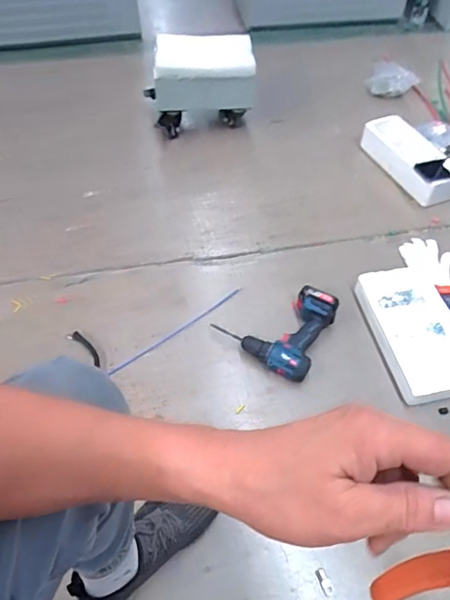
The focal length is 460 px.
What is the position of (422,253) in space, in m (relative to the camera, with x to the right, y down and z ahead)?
(0.518, -0.122, 1.200)

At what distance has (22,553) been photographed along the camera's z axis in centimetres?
35.7

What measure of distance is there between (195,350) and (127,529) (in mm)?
516

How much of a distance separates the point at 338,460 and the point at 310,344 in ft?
2.65

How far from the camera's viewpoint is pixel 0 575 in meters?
0.35

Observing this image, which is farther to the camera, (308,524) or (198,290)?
(198,290)

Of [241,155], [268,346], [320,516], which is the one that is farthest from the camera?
[241,155]

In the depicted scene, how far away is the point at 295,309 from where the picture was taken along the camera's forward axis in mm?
1076

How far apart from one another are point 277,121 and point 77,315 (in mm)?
933

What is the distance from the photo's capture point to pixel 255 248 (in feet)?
4.00

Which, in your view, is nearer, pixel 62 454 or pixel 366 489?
pixel 366 489

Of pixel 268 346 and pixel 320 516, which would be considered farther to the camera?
pixel 268 346

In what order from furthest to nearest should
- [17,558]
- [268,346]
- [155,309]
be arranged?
[155,309]
[268,346]
[17,558]

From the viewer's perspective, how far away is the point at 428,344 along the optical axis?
3.355ft

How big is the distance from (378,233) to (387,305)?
0.850 ft

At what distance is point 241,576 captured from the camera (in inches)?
29.60

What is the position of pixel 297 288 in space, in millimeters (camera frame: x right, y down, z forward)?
(176, -27, 1114)

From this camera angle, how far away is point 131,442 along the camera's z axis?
269 millimetres

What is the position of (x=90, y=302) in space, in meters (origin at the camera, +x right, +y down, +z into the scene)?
(-0.319, 0.008, 1.121)

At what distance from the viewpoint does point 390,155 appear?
1405 mm

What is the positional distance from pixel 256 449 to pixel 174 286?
911 mm

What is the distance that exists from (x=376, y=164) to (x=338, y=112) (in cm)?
29.3

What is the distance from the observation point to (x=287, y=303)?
3.568ft
